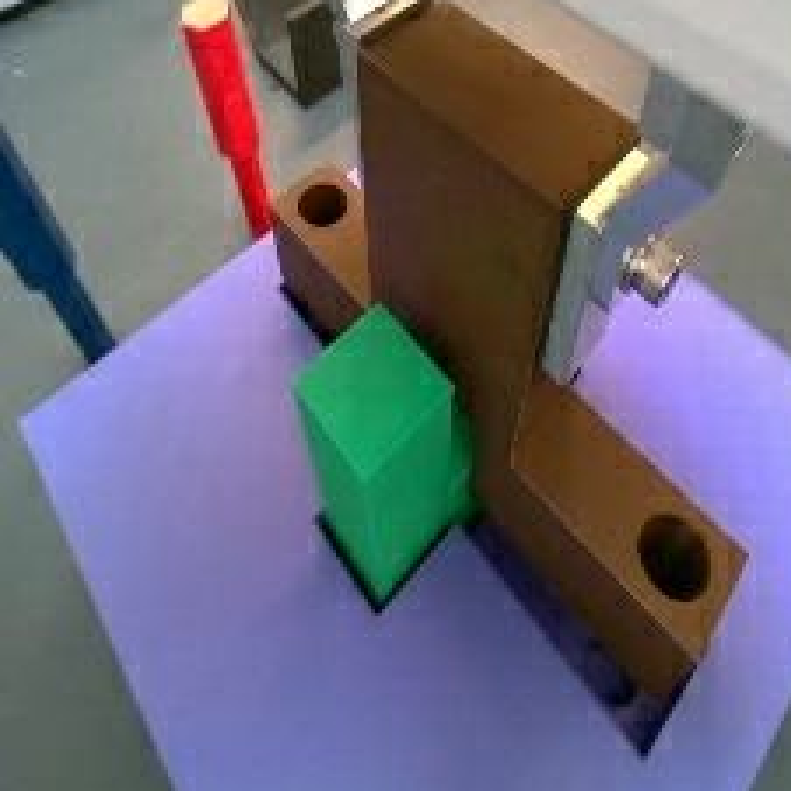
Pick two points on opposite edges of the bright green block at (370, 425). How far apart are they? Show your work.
Real span ≈ 6.6 cm
Edges: (324, 350), (440, 538)
Span in pixels = √((440 − 324)² + (538 − 350)²) = 221 px
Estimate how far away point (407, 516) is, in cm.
15.5
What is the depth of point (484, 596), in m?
0.172
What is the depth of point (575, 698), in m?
0.158
